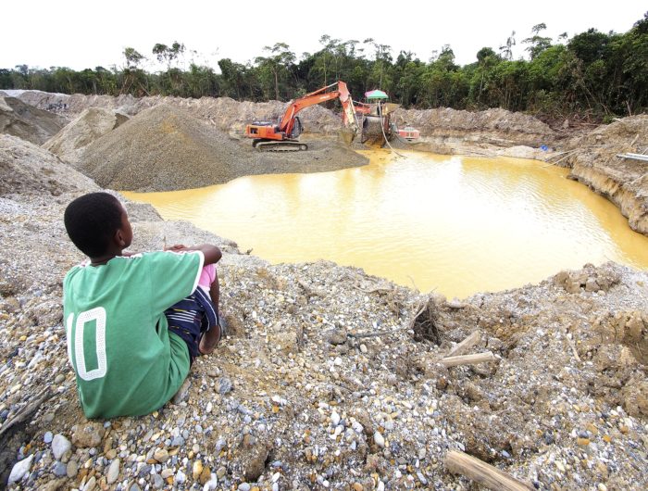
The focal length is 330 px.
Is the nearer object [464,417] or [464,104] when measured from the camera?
[464,417]

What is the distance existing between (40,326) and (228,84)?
34249mm

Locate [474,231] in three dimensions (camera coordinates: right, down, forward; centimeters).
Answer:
(333, -32, 738)

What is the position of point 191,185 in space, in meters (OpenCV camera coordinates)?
(-4.20, -1.89, 10.53)

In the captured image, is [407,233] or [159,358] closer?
[159,358]

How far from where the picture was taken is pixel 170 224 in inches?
237

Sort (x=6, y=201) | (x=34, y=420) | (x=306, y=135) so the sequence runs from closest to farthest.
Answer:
1. (x=34, y=420)
2. (x=6, y=201)
3. (x=306, y=135)

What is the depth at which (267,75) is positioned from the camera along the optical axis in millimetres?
29094

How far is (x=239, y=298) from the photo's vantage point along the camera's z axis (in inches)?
110

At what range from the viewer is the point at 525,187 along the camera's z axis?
1143 centimetres

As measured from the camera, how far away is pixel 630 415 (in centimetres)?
208

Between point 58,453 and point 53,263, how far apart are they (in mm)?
2359

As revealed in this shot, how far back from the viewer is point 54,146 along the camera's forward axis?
515 inches

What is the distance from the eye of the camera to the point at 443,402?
216 cm

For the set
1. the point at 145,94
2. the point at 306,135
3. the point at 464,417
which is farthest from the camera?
the point at 145,94

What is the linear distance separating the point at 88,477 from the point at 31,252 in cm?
285

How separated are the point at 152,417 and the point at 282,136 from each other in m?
14.7

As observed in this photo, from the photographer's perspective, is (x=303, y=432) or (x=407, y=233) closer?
(x=303, y=432)

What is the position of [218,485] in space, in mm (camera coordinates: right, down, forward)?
(-451, 1032, 1431)

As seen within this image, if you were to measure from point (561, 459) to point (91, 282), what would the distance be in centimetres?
252

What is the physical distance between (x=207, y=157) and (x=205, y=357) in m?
11.1

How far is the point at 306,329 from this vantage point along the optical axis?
2.65m

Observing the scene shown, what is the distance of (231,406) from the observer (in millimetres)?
1724
